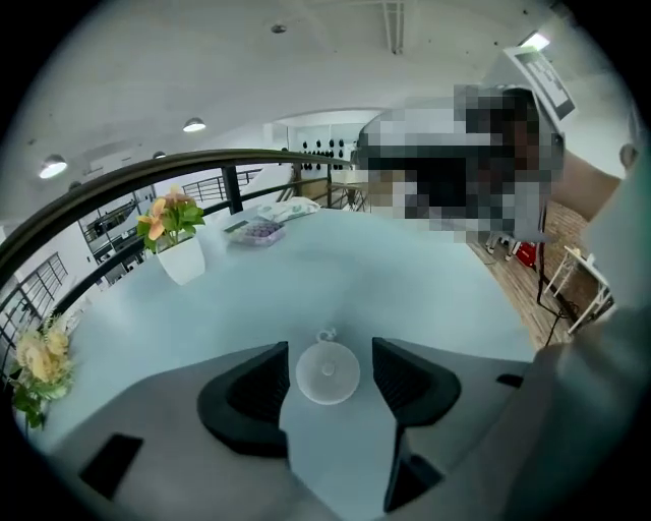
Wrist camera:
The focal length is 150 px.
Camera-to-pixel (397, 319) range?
16.4 centimetres
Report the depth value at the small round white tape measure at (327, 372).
11.2 centimetres
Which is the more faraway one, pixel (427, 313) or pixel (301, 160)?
pixel (301, 160)
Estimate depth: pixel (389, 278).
22.7 centimetres
